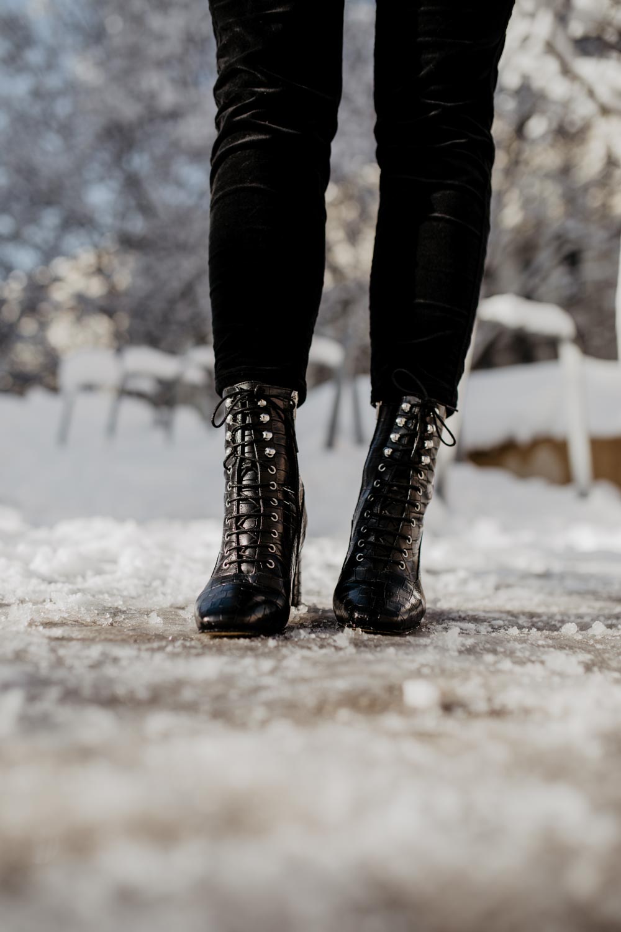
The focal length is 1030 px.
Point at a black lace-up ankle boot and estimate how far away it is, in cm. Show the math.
Position in the image: (257, 516)
Endpoints: (248, 633), (266, 385)
Size in pixels = sqrt((266 - 248)^2 + (633 - 385)^2) = 249 px
True size: about 23.8 cm
Distance = focal length * true size / size in pixels = 1030 * 23.8 / 249 = 98.4 cm
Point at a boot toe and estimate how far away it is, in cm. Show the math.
Position in the image: (240, 611)
Endpoints: (195, 609), (289, 613)
Size in pixels = sqrt((289 - 195)^2 + (613 - 609)^2) = 94 px
True size: about 8.5 cm
Distance = focal length * true size / size in pixels = 1030 * 8.5 / 94 = 93.1 cm
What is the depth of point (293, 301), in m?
1.009
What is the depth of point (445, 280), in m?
1.043
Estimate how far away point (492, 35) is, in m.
1.046
